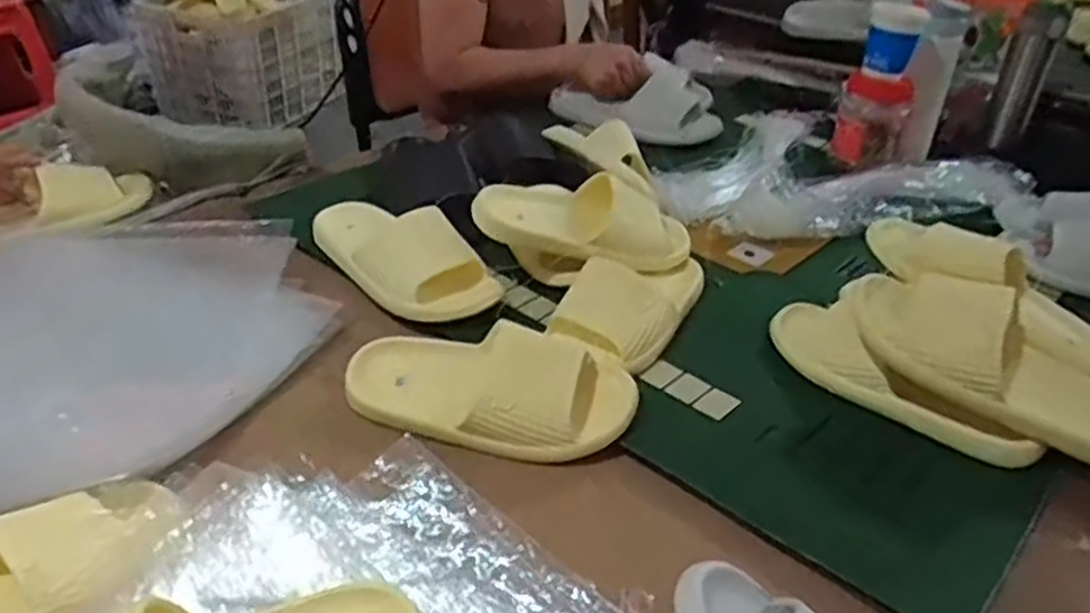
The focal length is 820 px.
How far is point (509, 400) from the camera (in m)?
0.663
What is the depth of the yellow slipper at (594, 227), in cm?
89.2
